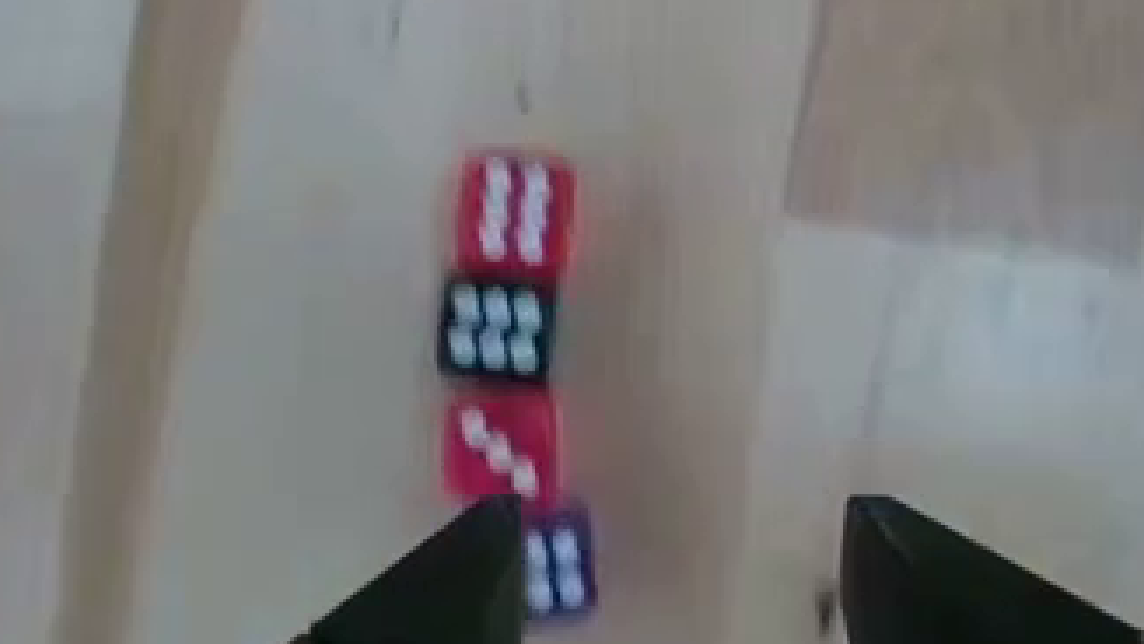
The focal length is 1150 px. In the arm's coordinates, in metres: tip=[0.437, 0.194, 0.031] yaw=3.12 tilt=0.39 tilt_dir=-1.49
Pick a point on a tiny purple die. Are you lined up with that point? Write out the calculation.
Tiny purple die: pixel (558, 533)
Where the gripper would land: (682, 501)
Gap right in the picture ≈ -0.015 m
Gap up in the picture ≈ -0.003 m
Picture right, in the arm's axes = (cos(yaw), sin(yaw)) = (cos(3.12), sin(3.12)) = (-1.000, 0.022)
Picture up, in the arm's axes = (-sin(yaw), cos(yaw)) = (-0.022, -1.000)
Move = gap right × picture right + gap up × picture up = -0.015 × (-1.000, 0.022) + (-0.003) × (-0.022, -1.000) = (0.015, 0.003) m
Target = tip + move = (0.437, 0.194) + (0.015, 0.003) = (0.452, 0.197) m
Distance to move = √(0.015² + 0.003²) = 0.015 m
Lined up (within 0.02 m)? 0.015 < 0.02, so yes
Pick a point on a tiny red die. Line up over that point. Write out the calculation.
Tiny red die: pixel (502, 425)
Where the gripper would land: (682, 501)
Gap right in the picture ≈ -0.022 m
Gap up in the picture ≈ 0.010 m
Picture right, in the arm's axes = (cos(yaw), sin(yaw)) = (cos(3.12), sin(3.12)) = (-1.000, 0.022)
Picture up, in the arm's axes = (-sin(yaw), cos(yaw)) = (-0.022, -1.000)
Move = gap right × picture right + gap up × picture up = -0.022 × (-1.000, 0.022) + 0.010 × (-0.022, -1.000) = (0.022, -0.010) m
Target = tip + move = (0.437, 0.194) + (0.022, -0.010) = (0.459, 0.184) m
Distance to move = √(0.022² + (-0.010)²) = 0.024 m
Lined up to begin with (within 0.02 m)? 0.024 ≥ 0.02, so no
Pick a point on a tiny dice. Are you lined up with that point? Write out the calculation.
Tiny dice: pixel (519, 183)
Where the gripper would land: (682, 501)
Gap right in the picture ≈ -0.020 m
Gap up in the picture ≈ 0.039 m
Picture right, in the arm's axes = (cos(yaw), sin(yaw)) = (cos(3.12), sin(3.12)) = (-1.000, 0.022)
Picture up, in the arm's axes = (-sin(yaw), cos(yaw)) = (-0.022, -1.000)
Move = gap right × picture right + gap up × picture up = -0.020 × (-1.000, 0.022) + 0.039 × (-0.022, -1.000) = (0.019, -0.039) m
Target = tip + move = (0.437, 0.194) + (0.019, -0.039) = (0.456, 0.155) m
Distance to move = √(0.019² + (-0.039)²) = 0.043 m
Lined up (within 0.02 m)? 0.043 ≥ 0.02, so no
